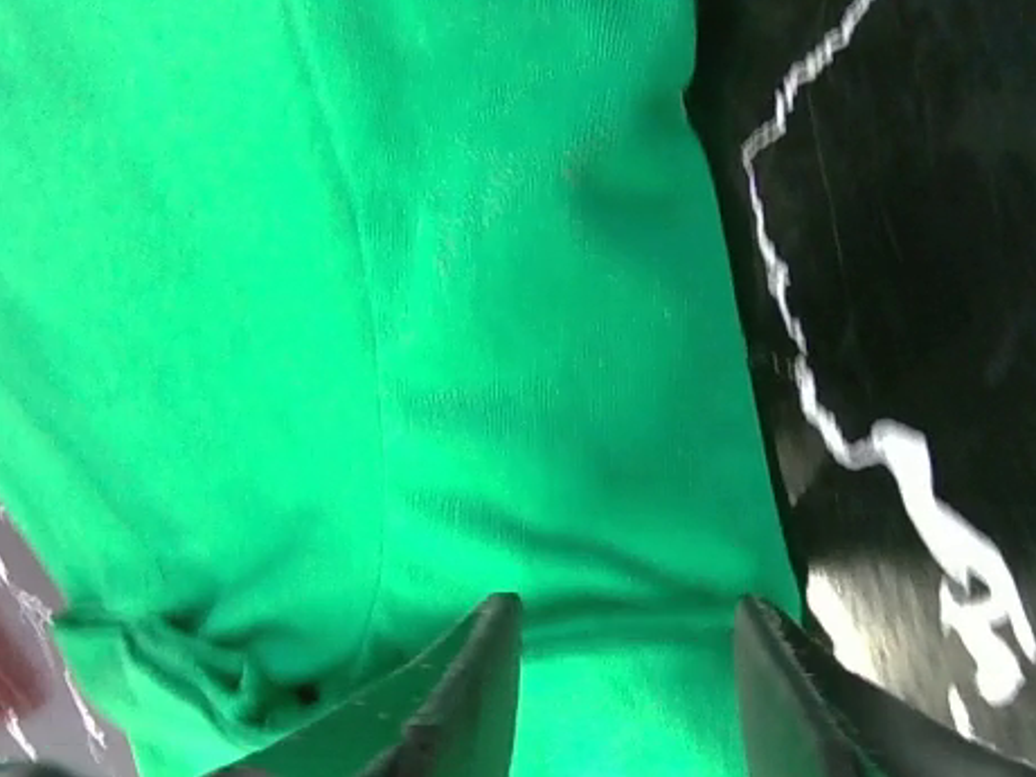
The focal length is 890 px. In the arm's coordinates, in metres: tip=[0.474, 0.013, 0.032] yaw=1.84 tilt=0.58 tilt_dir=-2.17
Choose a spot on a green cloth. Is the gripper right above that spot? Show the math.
Green cloth: pixel (323, 314)
Spot straight below the gripper: (640, 598)
Offset right in the picture ~ -0.062 m
Offset up in the picture ~ 0.044 m
Picture right, in the arm's axes = (cos(yaw), sin(yaw)) = (cos(1.84), sin(1.84)) = (-0.266, 0.964)
Picture up, in the arm's axes = (-sin(yaw), cos(yaw)) = (-0.964, -0.266)
Move = offset right * picture right + offset up * picture up = -0.062 * (-0.266, 0.964) + 0.044 * (-0.964, -0.266) = (-0.026, -0.071) m
Target = tip + move = (0.474, 0.013) + (-0.026, -0.071) = (0.448, -0.058) m
Distance to move = sqrt((-0.026)**2 + (-0.071)**2) = 0.076 m
Lined up (within 0.02 m)? 0.076 >= 0.02, so no
